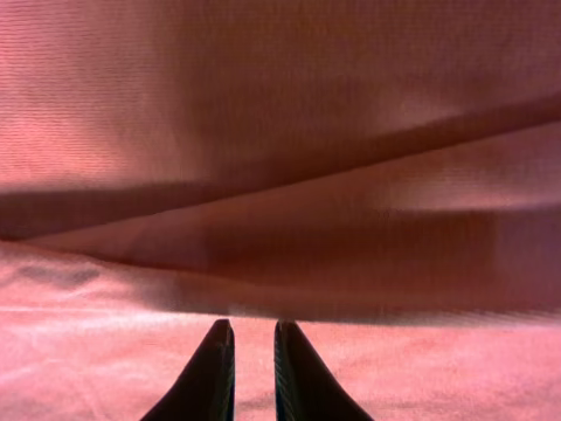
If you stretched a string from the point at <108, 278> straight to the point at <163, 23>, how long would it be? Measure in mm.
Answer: Best guess: 68 millimetres.
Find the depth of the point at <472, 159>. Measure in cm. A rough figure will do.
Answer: Maybe 8 centimetres.
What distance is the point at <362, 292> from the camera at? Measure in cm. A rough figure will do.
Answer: The camera is 10 centimetres from the point at <362, 292>.
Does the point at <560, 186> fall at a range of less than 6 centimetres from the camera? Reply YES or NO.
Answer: NO
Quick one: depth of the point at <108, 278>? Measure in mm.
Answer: Somewhere near 103 millimetres.
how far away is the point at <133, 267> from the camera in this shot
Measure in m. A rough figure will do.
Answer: Depth: 0.10 metres.
